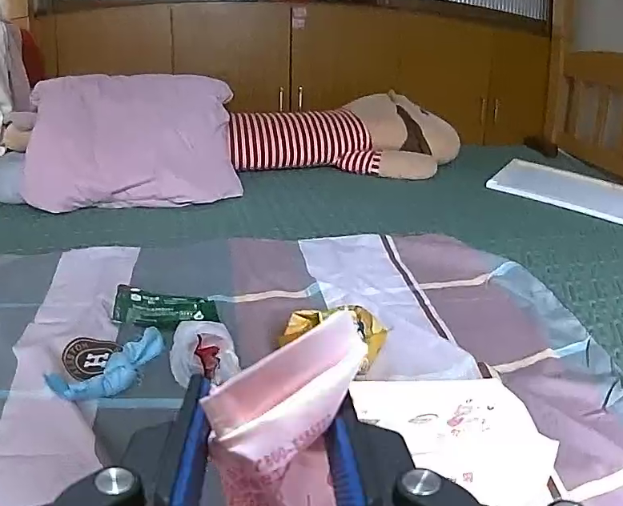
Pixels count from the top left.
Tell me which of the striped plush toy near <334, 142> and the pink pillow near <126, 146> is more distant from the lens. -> The striped plush toy
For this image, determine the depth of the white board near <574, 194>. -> Around 124.3 cm
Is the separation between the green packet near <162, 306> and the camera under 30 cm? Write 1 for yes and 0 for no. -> 0
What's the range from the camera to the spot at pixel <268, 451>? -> Around 9.6 cm
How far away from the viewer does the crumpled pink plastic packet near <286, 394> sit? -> Around 9.7 cm
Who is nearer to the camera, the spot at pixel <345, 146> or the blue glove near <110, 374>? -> The blue glove near <110, 374>
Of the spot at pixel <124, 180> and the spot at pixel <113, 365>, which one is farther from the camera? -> The spot at pixel <124, 180>
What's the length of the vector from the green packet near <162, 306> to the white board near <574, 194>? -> Around 116.2 cm
